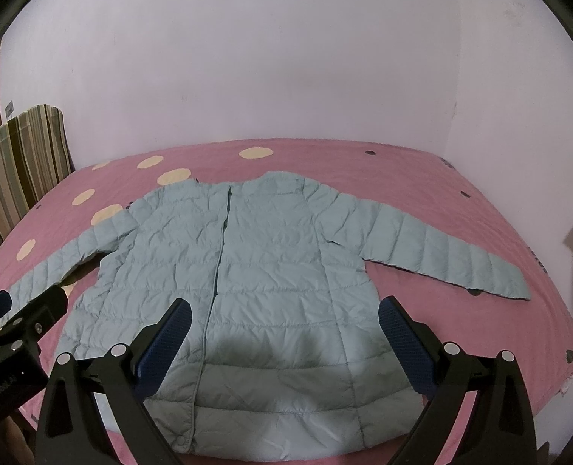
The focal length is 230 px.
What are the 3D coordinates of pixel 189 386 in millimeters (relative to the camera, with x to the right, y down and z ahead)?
(-93, 151, 175)

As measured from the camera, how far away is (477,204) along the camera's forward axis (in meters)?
0.488

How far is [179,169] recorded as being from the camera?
0.653 meters

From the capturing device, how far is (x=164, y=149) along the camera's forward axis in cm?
81.4

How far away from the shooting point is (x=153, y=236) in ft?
1.218

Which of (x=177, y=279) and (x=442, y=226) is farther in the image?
(x=442, y=226)

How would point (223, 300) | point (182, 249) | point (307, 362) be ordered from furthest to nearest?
point (182, 249)
point (223, 300)
point (307, 362)

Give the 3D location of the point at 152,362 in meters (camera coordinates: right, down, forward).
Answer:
(-0.048, 0.047, 0.064)

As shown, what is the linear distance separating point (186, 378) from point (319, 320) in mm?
161

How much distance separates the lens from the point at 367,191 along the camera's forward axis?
52.4 cm

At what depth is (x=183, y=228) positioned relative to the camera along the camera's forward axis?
39.0 cm

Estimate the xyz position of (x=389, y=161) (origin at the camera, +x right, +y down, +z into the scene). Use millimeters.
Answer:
(336, -231, 677)

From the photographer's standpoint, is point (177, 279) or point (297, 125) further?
point (297, 125)

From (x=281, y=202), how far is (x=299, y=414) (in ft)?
1.210

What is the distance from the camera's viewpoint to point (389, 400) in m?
0.169

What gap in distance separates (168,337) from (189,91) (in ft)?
2.921

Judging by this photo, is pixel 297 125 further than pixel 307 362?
Yes

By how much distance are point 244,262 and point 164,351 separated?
0.251 m

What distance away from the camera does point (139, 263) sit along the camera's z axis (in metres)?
0.312

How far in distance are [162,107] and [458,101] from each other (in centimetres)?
119.7

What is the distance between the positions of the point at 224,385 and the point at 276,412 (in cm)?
5.6

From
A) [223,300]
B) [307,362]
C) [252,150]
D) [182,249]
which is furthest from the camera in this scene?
[252,150]

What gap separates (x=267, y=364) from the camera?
208 mm
